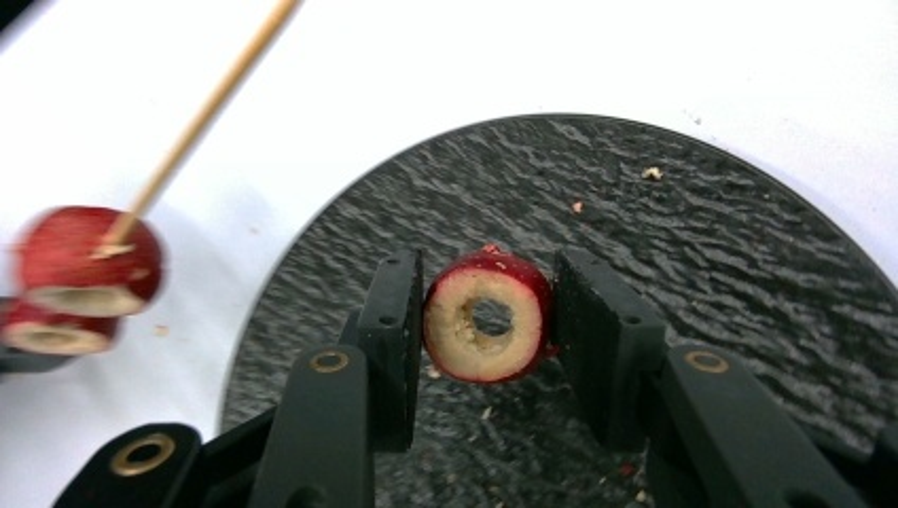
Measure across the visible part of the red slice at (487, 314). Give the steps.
True size ~ 2.5 cm
Edge pixels: (487, 246), (487, 382)
Size in the image = 382 - 246 = 136 px
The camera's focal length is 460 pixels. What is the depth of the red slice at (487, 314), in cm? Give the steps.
Distance = focal length * true size / size in the image = 460 * 2.5 / 136 = 8.5 cm
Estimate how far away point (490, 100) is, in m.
0.193
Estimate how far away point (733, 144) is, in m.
0.159
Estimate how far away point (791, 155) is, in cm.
15.3
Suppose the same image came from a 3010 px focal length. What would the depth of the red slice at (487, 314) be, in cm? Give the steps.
Distance = focal length * true size / size in the image = 3010 * 2.5 / 136 = 55.3 cm
